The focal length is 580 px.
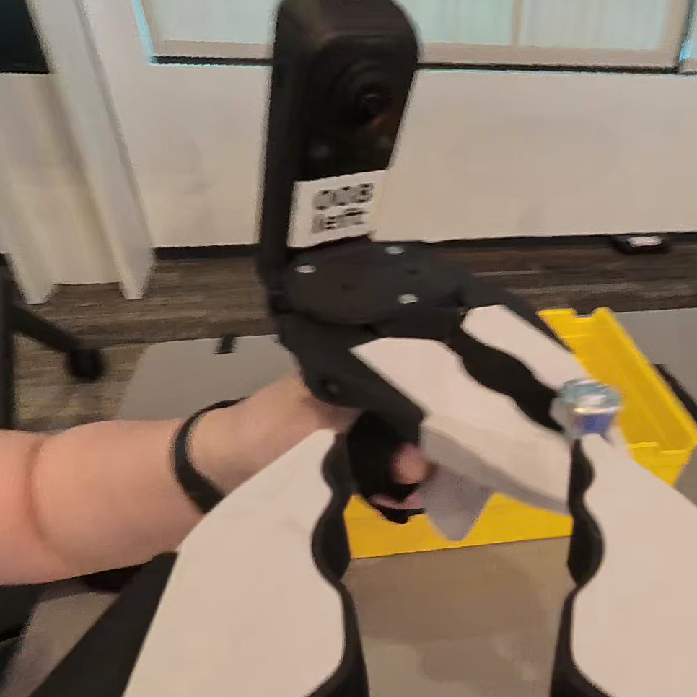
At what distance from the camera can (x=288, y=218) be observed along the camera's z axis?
0.764 feet

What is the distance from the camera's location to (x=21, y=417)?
195.7 cm

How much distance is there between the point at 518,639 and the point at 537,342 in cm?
25.9

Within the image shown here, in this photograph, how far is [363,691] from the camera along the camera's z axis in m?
0.072

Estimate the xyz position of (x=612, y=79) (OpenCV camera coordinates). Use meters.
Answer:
(1.211, -1.177, 2.709)

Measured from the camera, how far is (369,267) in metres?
0.239

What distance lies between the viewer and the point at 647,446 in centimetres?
36.8

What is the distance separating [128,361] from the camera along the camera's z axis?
223.7cm

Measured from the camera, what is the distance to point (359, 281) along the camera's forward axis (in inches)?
9.05

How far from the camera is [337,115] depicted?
207mm

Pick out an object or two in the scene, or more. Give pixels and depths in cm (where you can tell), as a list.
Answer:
- yellow box (636, 404)
- nut (587, 417): 14.4 cm

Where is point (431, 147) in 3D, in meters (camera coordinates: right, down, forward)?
(0.415, -0.864, 2.828)
